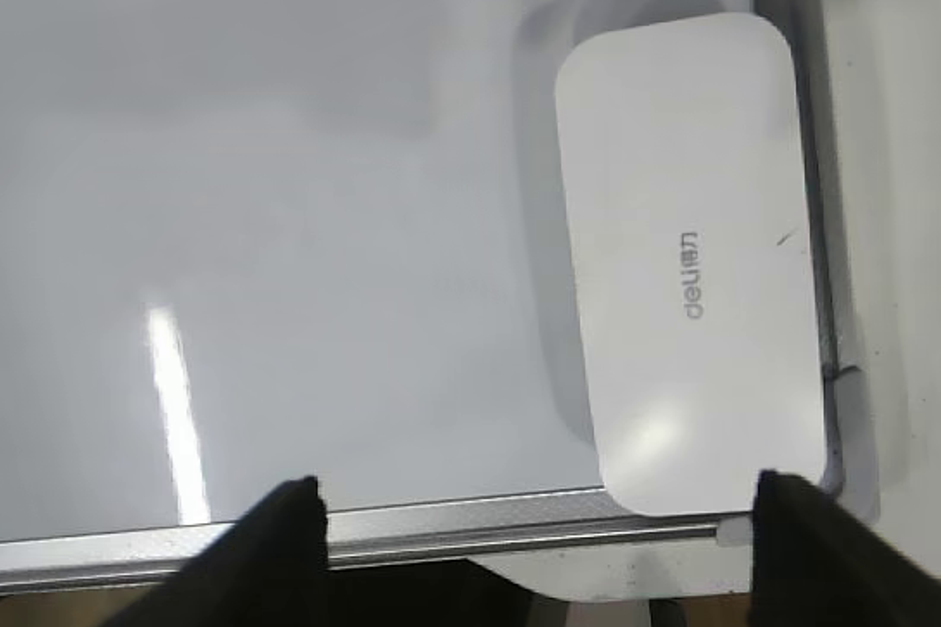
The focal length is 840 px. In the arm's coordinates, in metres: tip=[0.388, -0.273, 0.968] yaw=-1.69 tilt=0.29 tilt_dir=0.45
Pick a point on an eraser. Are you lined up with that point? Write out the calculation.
Eraser: at (694, 256)
Going straight down, the gripper lands at: (591, 373)
Error right in the picture: about 0.026 m
Error up in the picture: about 0.031 m
Picture right, in the arm's axes = (cos(yaw), sin(yaw)) = (cos(-1.69), sin(-1.69)) = (-0.119, -0.993)
Picture up, in the arm's axes = (-sin(yaw), cos(yaw)) = (0.993, -0.119)
Move = error right * picture right + error up * picture up = 0.026 * (-0.119, -0.993) + 0.031 * (0.993, -0.119) = (0.028, -0.030) m
Target = tip + move = (0.388, -0.273) + (0.028, -0.030) = (0.416, -0.303) m
Length of the move = sqrt(0.028^2 + (-0.030)^2) = 0.041 m
Lined up (within 0.02 m)? 0.041 >= 0.02, so no
